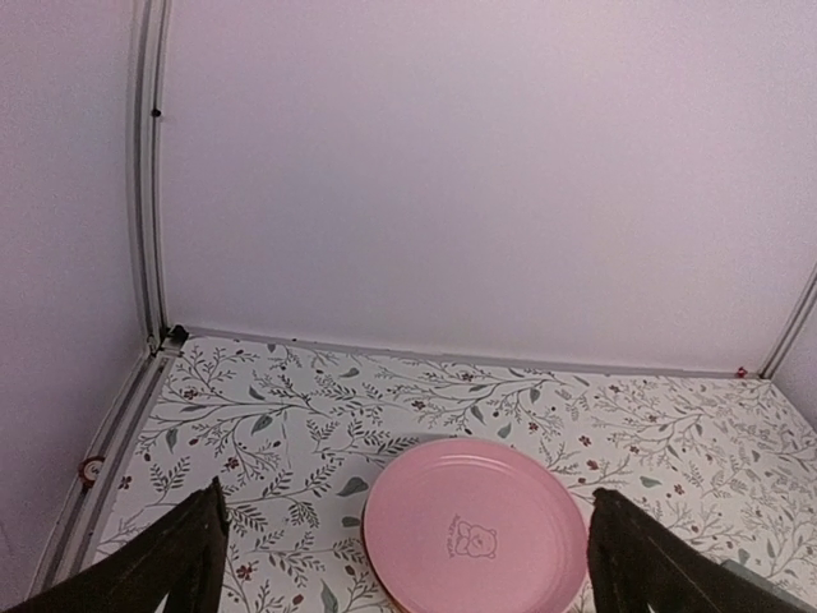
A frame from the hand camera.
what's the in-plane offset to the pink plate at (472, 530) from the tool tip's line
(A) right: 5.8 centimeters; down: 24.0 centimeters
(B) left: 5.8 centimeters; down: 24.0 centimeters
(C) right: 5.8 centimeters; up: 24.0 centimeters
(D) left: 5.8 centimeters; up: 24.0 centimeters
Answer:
(A)
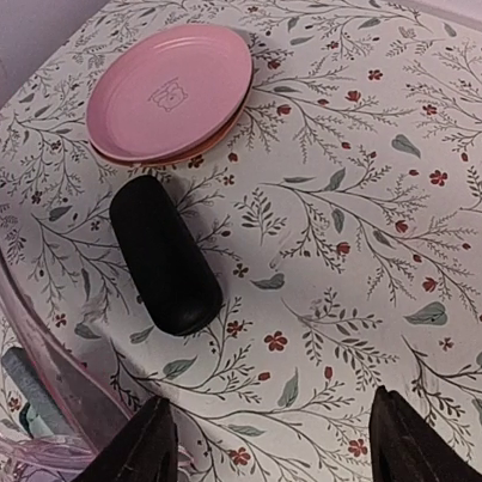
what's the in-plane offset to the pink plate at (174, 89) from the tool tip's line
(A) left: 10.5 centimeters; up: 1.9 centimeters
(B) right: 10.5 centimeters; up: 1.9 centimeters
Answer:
(A)
